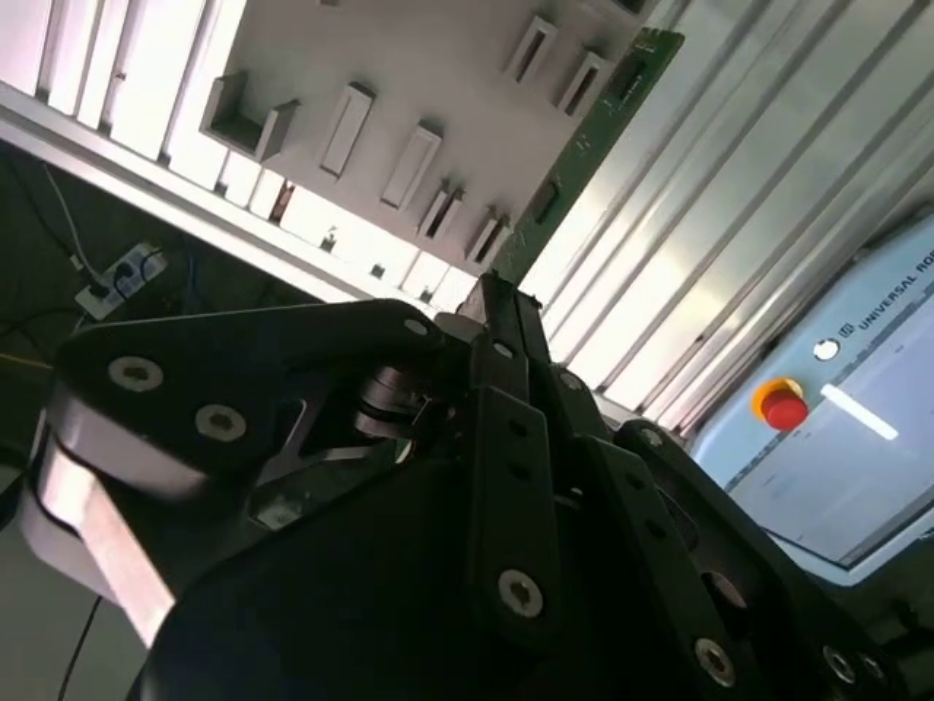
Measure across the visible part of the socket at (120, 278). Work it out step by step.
Actual span ≈ 7.3 cm
Edge pixels: (111, 267), (133, 294)
Span in pixels = sqrt((133 - 111)^2 + (294 - 267)^2) = 35 px
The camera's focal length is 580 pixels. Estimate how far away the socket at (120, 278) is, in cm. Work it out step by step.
Distance from the camera = focal length * actual span / span in pixels = 580 * 7.3 / 35 = 121.0 cm
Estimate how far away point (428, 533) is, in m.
0.076
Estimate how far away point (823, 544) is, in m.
0.502
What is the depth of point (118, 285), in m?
1.297
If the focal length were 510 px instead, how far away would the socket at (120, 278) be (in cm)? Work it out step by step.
Distance from the camera = focal length * actual span / span in pixels = 510 * 7.3 / 35 = 106.4 cm
